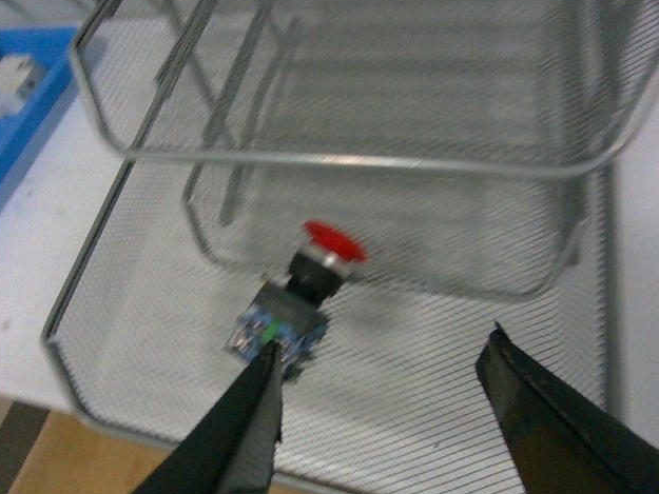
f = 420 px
Give me the depth of the surface at (542, 420).
(1) 4 cm (2) 8 cm (3) 14 cm
(2) 8 cm
How far is the surface at (642, 283) from me, looking through this camera?
(1) 29 cm (2) 42 cm (3) 20 cm
(1) 29 cm
what is distance of the surface at (413, 322) to the camera
(1) 31 cm (2) 21 cm
(1) 31 cm
Which is farther from the spot the photo was taken from, the surface at (534, 438) or the surface at (15, 274)?
(1) the surface at (534, 438) (2) the surface at (15, 274)
(2) the surface at (15, 274)
Find the distance between the surface at (252, 443) and the camera.
(1) 8 cm (2) 4 cm (3) 2 cm
(1) 8 cm
i need the depth for the surface at (558, 400)
(1) 14 cm (2) 7 cm (3) 25 cm (4) 45 cm
(2) 7 cm
If you measured straight from the surface at (558, 400) to the surface at (252, 443) with a ruler, what would you get?
(1) 3 cm (2) 6 cm (3) 11 cm (4) 23 cm
(2) 6 cm
